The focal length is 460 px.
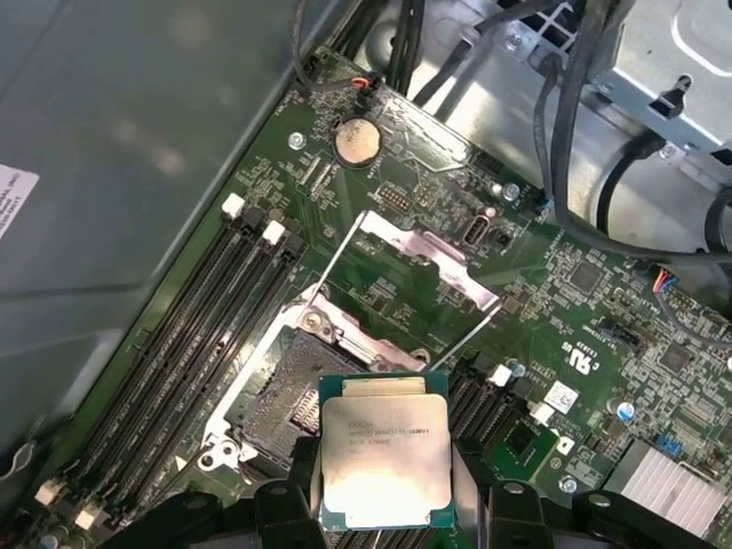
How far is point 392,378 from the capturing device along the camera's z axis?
165 millimetres

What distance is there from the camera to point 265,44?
16.7 centimetres

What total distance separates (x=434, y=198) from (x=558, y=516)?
13.9 centimetres

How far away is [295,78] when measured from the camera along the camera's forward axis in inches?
8.09

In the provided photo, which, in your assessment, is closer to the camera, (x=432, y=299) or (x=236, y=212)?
(x=236, y=212)

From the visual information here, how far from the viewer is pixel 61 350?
16.8cm

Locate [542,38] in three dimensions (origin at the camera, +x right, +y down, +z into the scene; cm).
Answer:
(8.5, -11.5, 21.4)

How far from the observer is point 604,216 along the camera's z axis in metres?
0.213

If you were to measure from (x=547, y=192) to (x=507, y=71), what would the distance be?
80 mm

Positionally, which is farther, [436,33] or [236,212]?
[436,33]

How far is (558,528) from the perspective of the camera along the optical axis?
0.104 m

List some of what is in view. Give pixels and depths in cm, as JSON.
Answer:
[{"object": "cpu", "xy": [388, 463], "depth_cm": 15.2}]

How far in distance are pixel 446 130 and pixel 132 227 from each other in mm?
139

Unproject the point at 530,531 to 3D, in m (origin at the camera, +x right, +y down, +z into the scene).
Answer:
(0.033, 0.050, 0.089)

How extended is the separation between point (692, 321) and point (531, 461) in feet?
0.354

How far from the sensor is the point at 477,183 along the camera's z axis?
20.9cm

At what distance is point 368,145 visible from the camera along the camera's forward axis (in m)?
0.201
